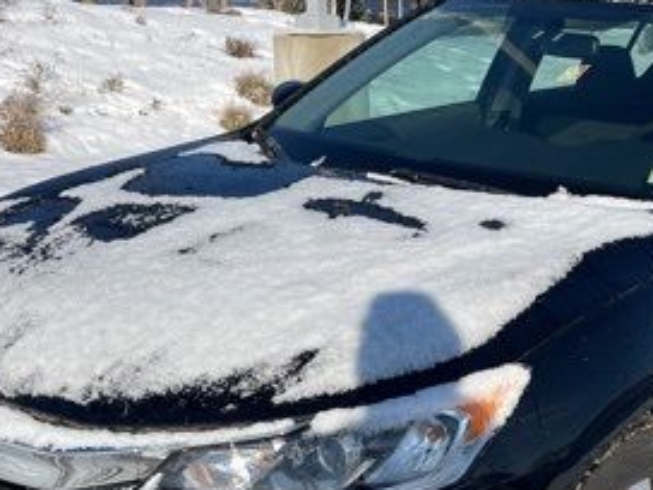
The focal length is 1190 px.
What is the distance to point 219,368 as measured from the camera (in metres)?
2.25

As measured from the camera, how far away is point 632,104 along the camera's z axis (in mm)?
3331

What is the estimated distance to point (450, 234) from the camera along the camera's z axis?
2.81m

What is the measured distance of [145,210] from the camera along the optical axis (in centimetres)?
313

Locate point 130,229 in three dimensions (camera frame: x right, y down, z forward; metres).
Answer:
(-0.47, -0.03, 2.97)

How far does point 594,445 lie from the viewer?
231cm

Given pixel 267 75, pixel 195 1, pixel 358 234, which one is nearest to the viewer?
pixel 358 234

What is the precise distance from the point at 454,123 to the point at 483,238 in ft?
3.38

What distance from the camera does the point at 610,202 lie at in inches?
117

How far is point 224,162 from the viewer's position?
12.0 ft

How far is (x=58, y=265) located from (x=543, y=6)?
1.94m

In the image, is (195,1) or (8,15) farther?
(195,1)

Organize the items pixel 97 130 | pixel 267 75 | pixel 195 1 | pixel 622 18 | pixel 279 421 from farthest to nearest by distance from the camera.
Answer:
1. pixel 195 1
2. pixel 267 75
3. pixel 97 130
4. pixel 622 18
5. pixel 279 421

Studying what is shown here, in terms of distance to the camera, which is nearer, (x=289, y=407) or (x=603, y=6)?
(x=289, y=407)

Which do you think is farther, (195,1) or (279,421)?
(195,1)

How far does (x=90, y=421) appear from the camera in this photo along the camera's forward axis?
220cm

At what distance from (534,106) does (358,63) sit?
0.87m

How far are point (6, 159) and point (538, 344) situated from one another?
28.9ft

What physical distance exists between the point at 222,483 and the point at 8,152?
910 cm

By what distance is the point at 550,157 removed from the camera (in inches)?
130

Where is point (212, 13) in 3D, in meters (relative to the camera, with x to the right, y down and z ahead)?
(-1.85, -3.82, 20.58)

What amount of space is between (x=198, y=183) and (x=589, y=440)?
1.51 metres

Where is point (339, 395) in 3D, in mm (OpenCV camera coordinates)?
(24, 274, 2159)
